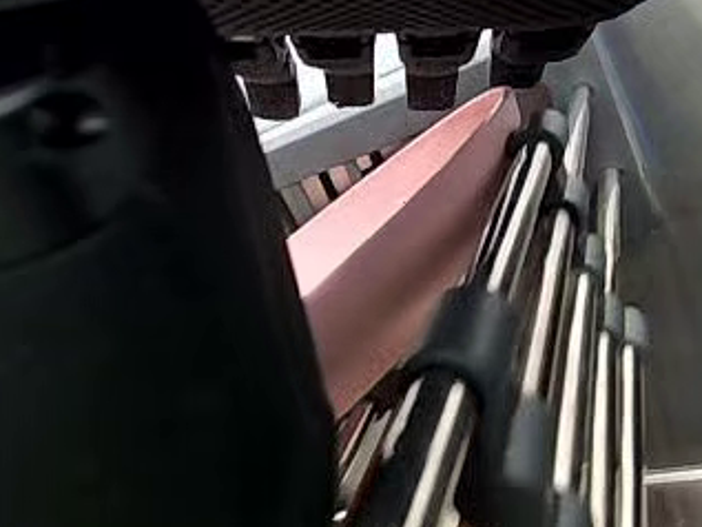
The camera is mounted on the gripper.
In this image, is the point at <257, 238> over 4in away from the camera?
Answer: nope
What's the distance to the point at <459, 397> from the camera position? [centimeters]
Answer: 7.4cm
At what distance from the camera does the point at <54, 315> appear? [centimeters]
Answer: 4.9cm
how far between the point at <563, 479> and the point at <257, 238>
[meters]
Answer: 0.051m
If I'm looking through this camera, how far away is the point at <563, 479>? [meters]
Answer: 0.084m
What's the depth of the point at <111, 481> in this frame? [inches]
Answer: 2.1in
